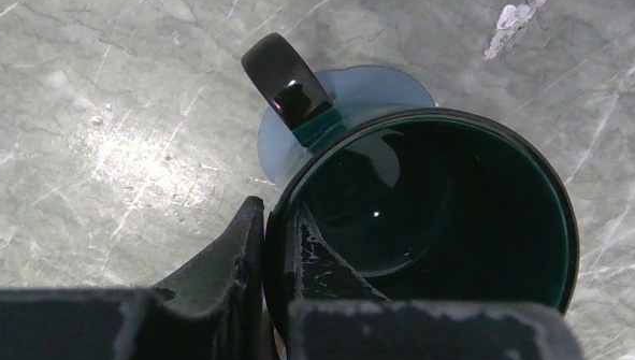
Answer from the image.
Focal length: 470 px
### Guess how far the surface at (447, 187) is from the lens. (Unit: inches)
7.3 inches

### Which is farther from the spot the photo was taken from, the surface at (97, 319) or the surface at (192, 226)?
the surface at (192, 226)

### Does the surface at (148, 206) lie farther from the camera than the surface at (516, 233)? (Y/N)
Y

### What's the depth of the surface at (73, 48) in this frame? (Unit: inches)
7.7 inches

### depth of the surface at (458, 99)
(Unit: inches)
8.2 inches

